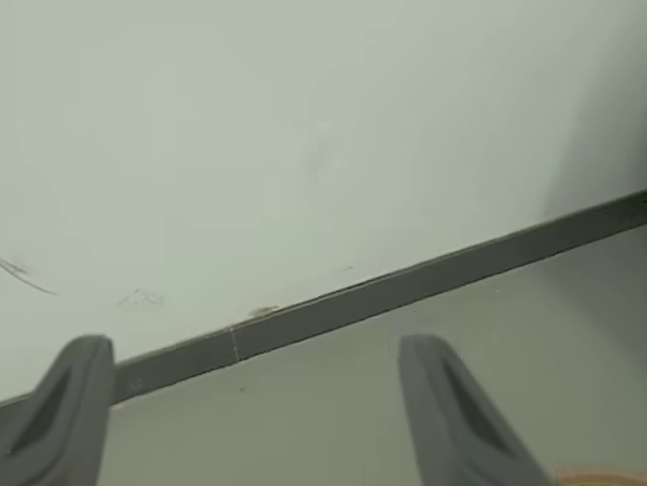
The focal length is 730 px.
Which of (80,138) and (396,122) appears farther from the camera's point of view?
(396,122)

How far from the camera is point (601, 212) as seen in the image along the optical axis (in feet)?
2.50

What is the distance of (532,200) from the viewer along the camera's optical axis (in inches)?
28.15

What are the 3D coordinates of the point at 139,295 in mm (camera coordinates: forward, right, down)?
(608, -156, 45)

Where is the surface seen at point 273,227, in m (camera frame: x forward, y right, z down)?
(0.618, -0.043, -0.012)

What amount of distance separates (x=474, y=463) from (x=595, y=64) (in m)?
0.63

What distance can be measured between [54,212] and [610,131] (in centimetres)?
50.3

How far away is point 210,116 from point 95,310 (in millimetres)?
196

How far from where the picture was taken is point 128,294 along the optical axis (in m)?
0.60

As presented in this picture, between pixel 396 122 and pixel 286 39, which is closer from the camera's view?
pixel 286 39

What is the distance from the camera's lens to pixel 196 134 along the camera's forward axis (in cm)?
54.1

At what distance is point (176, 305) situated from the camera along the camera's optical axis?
2.061 feet

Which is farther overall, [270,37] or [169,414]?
[169,414]

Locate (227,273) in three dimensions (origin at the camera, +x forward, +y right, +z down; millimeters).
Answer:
(629, -84, 27)

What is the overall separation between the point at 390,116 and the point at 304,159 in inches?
3.06

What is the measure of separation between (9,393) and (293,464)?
25.5 cm

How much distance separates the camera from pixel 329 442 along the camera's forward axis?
605 mm

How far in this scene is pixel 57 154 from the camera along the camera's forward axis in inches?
20.02

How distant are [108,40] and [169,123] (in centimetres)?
7.6

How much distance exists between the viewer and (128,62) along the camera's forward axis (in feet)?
1.61

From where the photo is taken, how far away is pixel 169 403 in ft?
2.12
